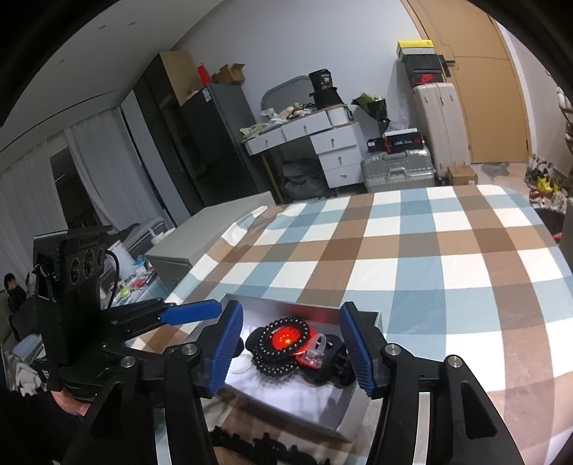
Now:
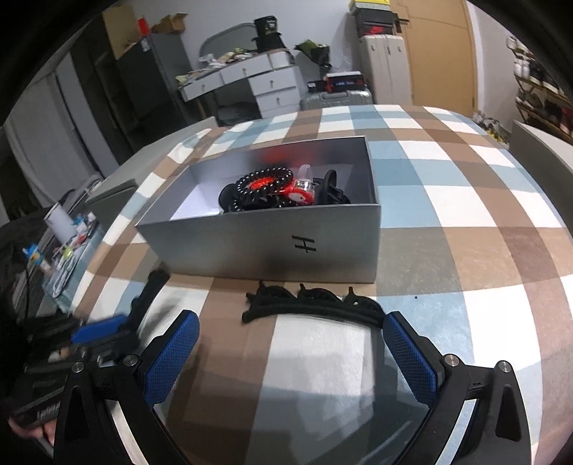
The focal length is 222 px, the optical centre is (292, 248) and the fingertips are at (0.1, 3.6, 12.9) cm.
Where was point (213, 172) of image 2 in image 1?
[249, 305]
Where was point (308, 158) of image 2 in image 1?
[323, 318]
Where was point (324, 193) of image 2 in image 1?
[330, 364]
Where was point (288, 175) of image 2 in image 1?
[305, 336]
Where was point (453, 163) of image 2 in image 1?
[492, 291]
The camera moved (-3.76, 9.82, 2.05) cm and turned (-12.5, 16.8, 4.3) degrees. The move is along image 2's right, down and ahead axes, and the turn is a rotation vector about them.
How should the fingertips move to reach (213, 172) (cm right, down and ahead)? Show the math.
In image 1: (249, 305)
Lens distortion: too large to triangulate
Estimated depth ~ 20.9 cm
Right of the camera ~ -8.2 cm
Down from the camera ~ -7.9 cm
From the fingertips = (right, down, depth) - fingertips = (-8.2, -7.9, 20.9) - (0.1, 3.6, 12.9) = (-8.3, -11.5, 8.0) cm
Is that point where the fingertips would close? no
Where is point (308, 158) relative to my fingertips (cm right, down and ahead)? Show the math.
In image 1: (323, 318)
Lens distortion: too large to triangulate
Estimated depth ~ 18.1 cm
Right of the camera ~ 1.4 cm
Down from the camera ~ -7.9 cm
From the fingertips = (right, down, depth) - fingertips = (1.4, -7.9, 18.1) - (0.1, 3.6, 12.9) = (1.3, -11.5, 5.2) cm
Is that point where the fingertips would close? no
